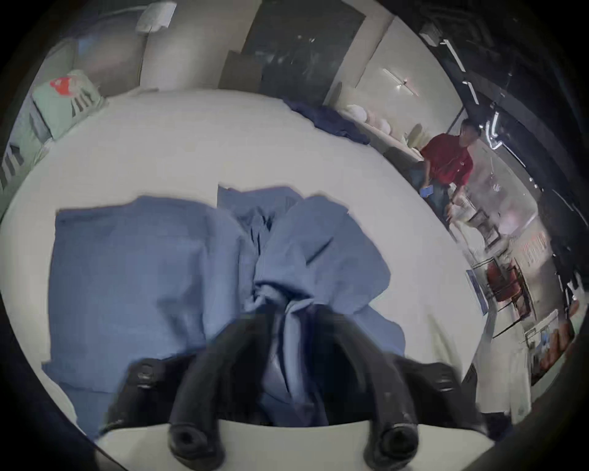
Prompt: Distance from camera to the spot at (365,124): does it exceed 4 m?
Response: no

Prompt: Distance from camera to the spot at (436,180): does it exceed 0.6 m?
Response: yes

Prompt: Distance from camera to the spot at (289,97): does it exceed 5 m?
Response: no

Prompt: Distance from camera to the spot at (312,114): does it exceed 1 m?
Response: no

